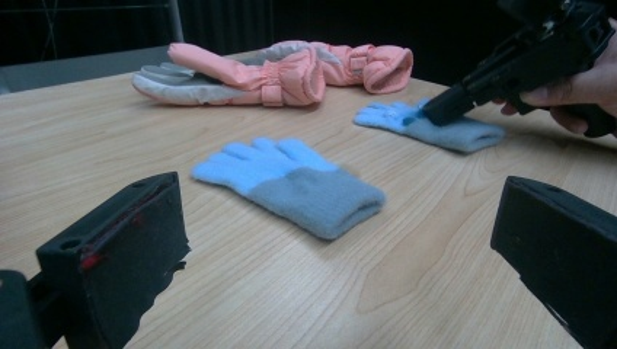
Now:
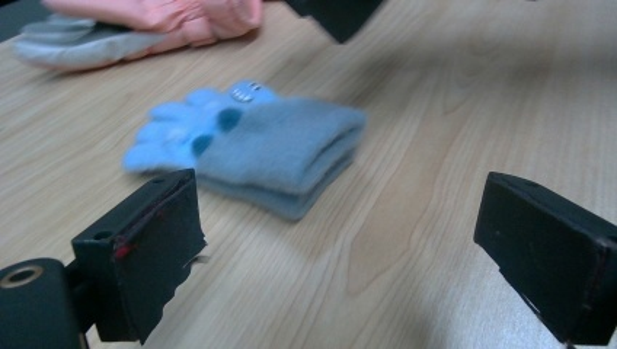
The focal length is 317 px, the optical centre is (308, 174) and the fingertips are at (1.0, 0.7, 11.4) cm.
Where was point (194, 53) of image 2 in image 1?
[263, 110]
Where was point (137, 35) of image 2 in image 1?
[224, 88]
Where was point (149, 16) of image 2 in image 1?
[238, 76]
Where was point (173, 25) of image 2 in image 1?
[254, 86]
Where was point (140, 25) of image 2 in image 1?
[229, 81]
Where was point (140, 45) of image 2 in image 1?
[224, 96]
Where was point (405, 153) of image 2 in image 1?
[425, 217]
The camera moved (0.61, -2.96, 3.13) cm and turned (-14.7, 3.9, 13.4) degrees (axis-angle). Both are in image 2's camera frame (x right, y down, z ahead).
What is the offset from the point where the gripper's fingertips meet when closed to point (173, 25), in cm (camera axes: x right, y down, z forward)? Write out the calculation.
Match in image 1: (254, 86)
Lens distortion: small
With the camera's turn undone = (254, 86) rotated by (14.7, -3.9, -13.4) degrees = (193, 8)
Disparity in x = 193 - 173 = 20 px
Pixels from centre = 193 - 308 = -115 px
Depth = (focal length × move right - pixels from centre × move ahead) / disparity = (317 × 0.61 - (-115) × 3.13) / 20 = (193.37 - (-359.95)) / 20 = 553.32 / 20 = 27.7 cm
Right of the camera ≈ -11.8 cm
Down from the camera ≈ -13.2 cm
From the fingertips = (right, down, depth) - fingertips = (-11.8, -13.2, 27.7) - (1.0, 0.7, 11.4) = (-12.8, -13.9, 16.3) cm
Is that point where the fingertips would close? no
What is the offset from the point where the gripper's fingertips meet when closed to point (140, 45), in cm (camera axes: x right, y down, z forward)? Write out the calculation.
Match in image 1: (224, 96)
Lens distortion: small
With the camera's turn undone = (224, 96) rotated by (14.7, -3.9, -13.4) degrees = (163, 28)
Disparity in x = 163 - 140 = 23 px
Pixels from centre = 163 - 308 = -145 px
Depth = (focal length × move right - pixels from centre × move ahead) / disparity = (317 × 0.61 - (-145) × 3.13) / 23 = (193.37 - (-453.85)) / 23 = 647.22 / 23 = 28.1 cm
Right of the camera ≈ -15.1 cm
Down from the camera ≈ -11.6 cm
From the fingertips = (right, down, depth) - fingertips = (-15.1, -11.6, 28.1) - (1.0, 0.7, 11.4) = (-16.1, -12.3, 16.7) cm
Is that point where the fingertips would close? no
